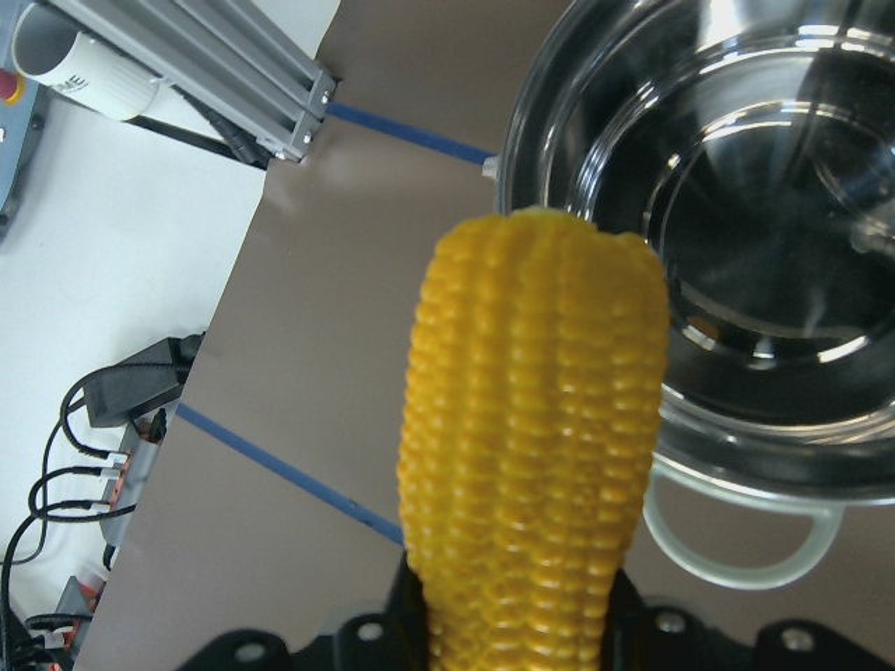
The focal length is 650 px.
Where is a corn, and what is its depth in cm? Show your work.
Position in the image: (536, 371)
Edge pixels: (403, 431), (651, 455)
Size in the image = sqrt((651 - 403)^2 + (455 - 431)^2) = 249 px
Real size: about 4.6 cm
Distance = focal length * real size / size in the image = 650 * 4.6 / 249 = 12.0 cm
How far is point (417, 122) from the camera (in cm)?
44.5
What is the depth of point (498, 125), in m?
0.424
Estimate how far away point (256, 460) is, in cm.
45.6
